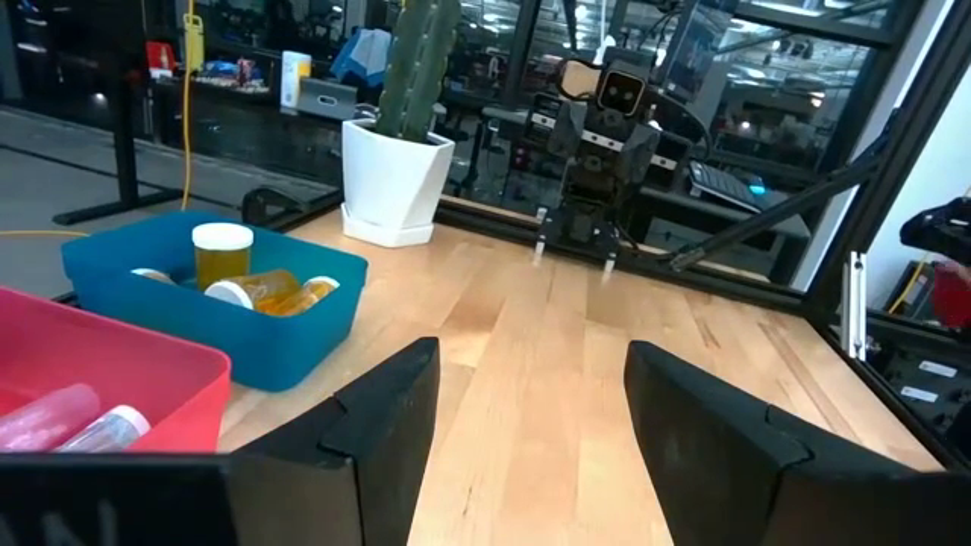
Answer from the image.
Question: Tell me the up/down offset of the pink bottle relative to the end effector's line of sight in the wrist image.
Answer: down: 4.1 inches

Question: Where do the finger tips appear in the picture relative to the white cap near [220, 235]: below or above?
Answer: below

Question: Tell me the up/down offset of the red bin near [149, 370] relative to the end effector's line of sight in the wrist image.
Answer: down: 3.6 inches

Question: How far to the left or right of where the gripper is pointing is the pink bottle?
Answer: left: 9.6 inches

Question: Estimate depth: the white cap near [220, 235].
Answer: 16.6 inches

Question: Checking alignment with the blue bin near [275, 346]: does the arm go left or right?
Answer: left

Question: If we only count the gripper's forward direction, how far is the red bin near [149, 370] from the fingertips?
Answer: 5.9 inches

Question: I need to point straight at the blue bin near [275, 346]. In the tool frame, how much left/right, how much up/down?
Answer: left: 6.2 inches, down: 4.0 inches

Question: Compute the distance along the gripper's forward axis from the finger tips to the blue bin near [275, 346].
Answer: 7.9 inches

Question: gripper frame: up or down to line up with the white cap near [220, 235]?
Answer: down

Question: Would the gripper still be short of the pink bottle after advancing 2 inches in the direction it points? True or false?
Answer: true

